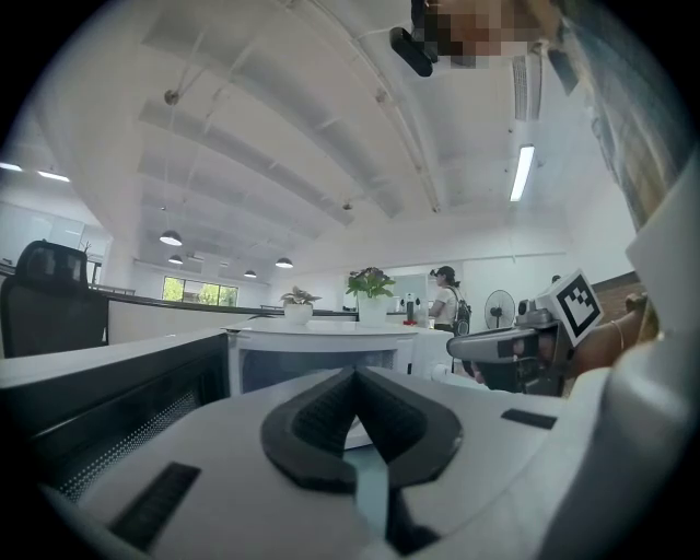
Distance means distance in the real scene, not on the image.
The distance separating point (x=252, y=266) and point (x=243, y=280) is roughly 0.61 meters.
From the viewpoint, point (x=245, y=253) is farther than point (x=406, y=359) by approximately 5.08 meters.
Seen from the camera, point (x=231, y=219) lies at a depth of 4.04 meters.
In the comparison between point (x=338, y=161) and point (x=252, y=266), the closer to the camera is point (x=338, y=161).
